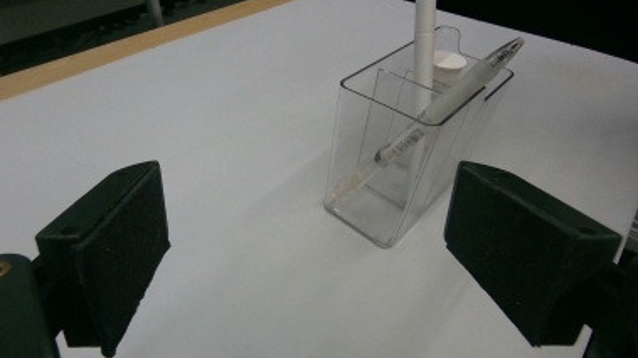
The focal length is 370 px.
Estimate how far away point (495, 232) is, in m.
0.09
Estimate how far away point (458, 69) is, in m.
0.26
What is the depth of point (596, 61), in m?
0.46
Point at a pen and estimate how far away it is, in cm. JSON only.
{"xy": [487, 68], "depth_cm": 18.3}
